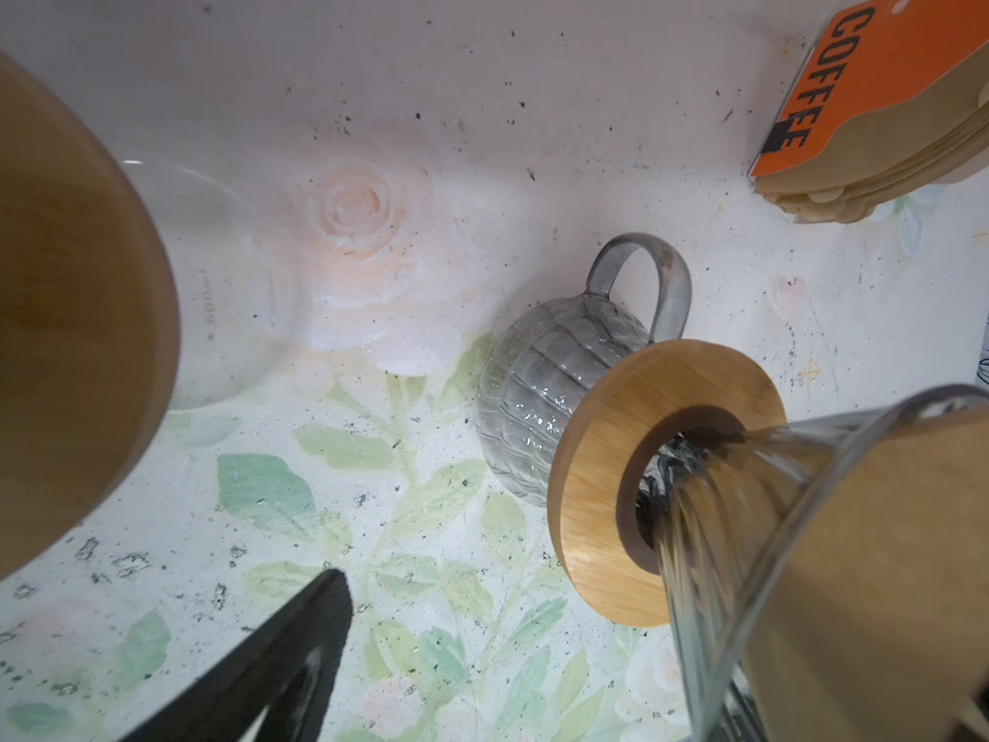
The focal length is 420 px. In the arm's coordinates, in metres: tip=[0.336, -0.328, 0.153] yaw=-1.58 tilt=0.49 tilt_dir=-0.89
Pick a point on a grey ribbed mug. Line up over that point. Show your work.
Grey ribbed mug: at (575, 336)
Going straight down, the gripper lands at: (448, 418)
Error right in the picture: about 0.049 m
Error up in the picture: about 0.044 m
Picture right, in the arm's axes = (cos(yaw), sin(yaw)) = (cos(-1.58), sin(-1.58)) = (-0.009, -1.000)
Picture up, in the arm's axes = (-sin(yaw), cos(yaw)) = (1.000, -0.009)
Move = error right * picture right + error up * picture up = 0.049 * (-0.009, -1.000) + 0.044 * (1.000, -0.009) = (0.044, -0.049) m
Goal = tip + move = (0.336, -0.328) + (0.044, -0.049) = (0.380, -0.377) m
Length of the move = sqrt(0.044^2 + (-0.049)^2) = 0.066 m
Lined up before moving (within 0.02 m)? 0.066 >= 0.02, so no
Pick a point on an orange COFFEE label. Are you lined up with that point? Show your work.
Orange COFFEE label: at (888, 47)
Going straight down, the gripper lands at: (448, 418)
Error right in the picture: about 0.228 m
Error up in the picture: about 0.181 m
Picture right, in the arm's axes = (cos(yaw), sin(yaw)) = (cos(-1.58), sin(-1.58)) = (-0.009, -1.000)
Picture up, in the arm's axes = (-sin(yaw), cos(yaw)) = (1.000, -0.009)
Move = error right * picture right + error up * picture up = 0.228 * (-0.009, -1.000) + 0.181 * (1.000, -0.009) = (0.179, -0.230) m
Goal = tip + move = (0.336, -0.328) + (0.179, -0.230) = (0.515, -0.558) m
Length of the move = sqrt(0.179^2 + (-0.230)^2) = 0.291 m
Lined up (within 0.02 m)? 0.291 >= 0.02, so no
